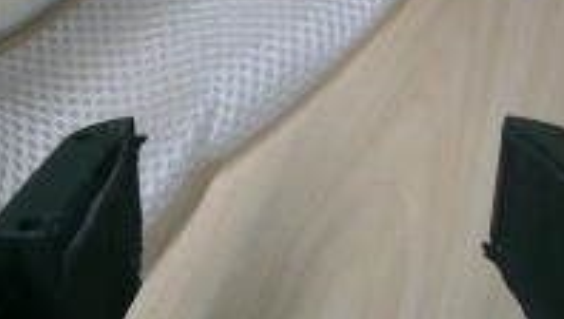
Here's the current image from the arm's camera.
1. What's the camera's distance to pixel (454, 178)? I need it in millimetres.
172 mm
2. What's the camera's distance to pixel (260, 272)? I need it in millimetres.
160 mm
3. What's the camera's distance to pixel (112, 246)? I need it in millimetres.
85 mm
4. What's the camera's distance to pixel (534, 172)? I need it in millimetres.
89 mm
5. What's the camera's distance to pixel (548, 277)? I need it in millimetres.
86 mm
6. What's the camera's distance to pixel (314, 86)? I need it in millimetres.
179 mm
